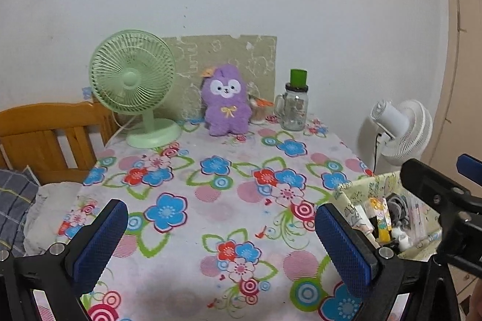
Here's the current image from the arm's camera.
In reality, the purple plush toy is 128 mm wide.
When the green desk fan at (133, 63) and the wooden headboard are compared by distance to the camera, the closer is the green desk fan.
